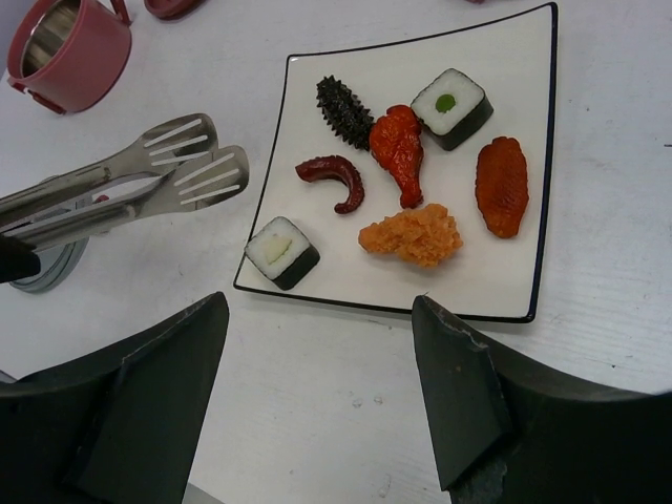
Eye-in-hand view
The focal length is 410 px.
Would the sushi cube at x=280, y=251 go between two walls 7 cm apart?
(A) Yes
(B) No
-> A
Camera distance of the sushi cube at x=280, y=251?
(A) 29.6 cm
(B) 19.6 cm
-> A
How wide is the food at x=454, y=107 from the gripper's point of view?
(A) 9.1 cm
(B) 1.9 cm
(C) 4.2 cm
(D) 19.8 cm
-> C
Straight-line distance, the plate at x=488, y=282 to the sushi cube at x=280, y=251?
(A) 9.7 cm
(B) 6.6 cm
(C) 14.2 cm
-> C
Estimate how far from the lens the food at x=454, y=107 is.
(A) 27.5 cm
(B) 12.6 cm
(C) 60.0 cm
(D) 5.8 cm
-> A
